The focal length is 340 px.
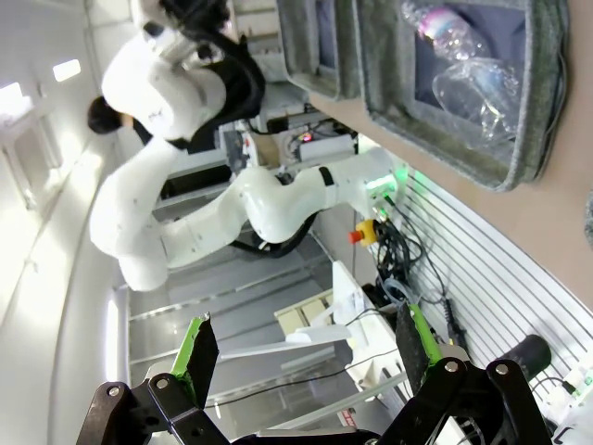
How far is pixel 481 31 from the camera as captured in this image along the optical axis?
305mm

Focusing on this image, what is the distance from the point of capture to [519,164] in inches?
10.55

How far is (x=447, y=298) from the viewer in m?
0.775

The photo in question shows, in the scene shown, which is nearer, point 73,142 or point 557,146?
point 557,146

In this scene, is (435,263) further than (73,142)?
No

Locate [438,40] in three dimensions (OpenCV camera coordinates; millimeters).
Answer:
(167, -219, 323)

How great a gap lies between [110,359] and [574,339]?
9.775 ft

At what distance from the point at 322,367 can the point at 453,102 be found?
9.934ft

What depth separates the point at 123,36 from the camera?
440.8cm

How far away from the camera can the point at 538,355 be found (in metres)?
0.473

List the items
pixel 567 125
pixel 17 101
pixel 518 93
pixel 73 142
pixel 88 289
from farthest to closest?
pixel 73 142, pixel 88 289, pixel 17 101, pixel 518 93, pixel 567 125

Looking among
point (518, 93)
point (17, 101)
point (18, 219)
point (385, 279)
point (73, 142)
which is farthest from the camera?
point (73, 142)

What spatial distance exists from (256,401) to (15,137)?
9.831 ft

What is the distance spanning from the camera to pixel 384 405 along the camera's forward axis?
1343mm

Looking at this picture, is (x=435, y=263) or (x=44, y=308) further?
(x=44, y=308)

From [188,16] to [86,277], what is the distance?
2927mm

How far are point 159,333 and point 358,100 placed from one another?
129.77 inches

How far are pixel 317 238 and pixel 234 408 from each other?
2.364 meters

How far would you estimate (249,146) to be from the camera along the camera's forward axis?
230.7cm

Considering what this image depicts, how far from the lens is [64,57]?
123.83 inches

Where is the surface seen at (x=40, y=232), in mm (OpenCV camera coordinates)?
(-1904, 13, 2055)

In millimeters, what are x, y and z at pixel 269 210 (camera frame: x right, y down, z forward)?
(-54, -43, 743)

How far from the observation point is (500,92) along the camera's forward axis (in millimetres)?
301
